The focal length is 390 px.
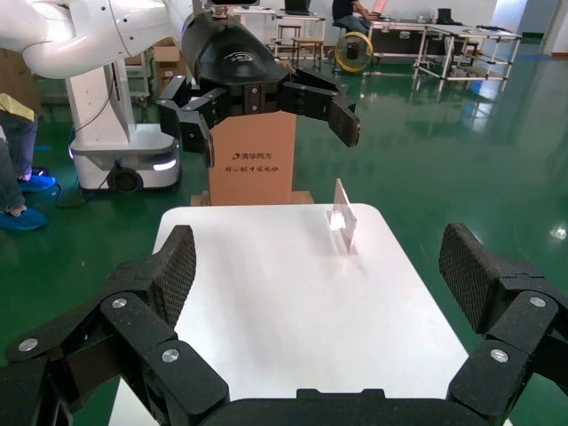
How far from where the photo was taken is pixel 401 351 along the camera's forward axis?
650 mm

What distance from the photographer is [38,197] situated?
2781mm

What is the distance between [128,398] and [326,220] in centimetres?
59.1

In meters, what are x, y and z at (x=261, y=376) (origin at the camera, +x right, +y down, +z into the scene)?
(-0.036, 0.263, 0.619)

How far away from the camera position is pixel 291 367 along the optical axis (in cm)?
63.2

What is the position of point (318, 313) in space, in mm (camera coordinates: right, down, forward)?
(65, 191, 730)

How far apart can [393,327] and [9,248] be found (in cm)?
239.7

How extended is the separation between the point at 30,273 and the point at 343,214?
189.5cm

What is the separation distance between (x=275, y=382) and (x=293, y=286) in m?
0.22

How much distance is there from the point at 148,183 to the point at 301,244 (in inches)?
85.17

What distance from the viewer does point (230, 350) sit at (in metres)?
0.67

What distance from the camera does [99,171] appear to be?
2758 millimetres

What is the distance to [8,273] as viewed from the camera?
2.09 meters

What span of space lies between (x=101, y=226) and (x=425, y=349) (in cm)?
226.0

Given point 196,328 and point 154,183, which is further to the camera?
point 154,183

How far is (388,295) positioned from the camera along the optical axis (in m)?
0.76

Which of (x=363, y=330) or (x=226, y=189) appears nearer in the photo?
(x=363, y=330)

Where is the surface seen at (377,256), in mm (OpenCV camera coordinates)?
(210, 97, 863)

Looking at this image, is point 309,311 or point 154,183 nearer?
point 309,311

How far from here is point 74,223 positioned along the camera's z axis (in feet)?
8.10

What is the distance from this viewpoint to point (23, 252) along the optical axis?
87.89 inches
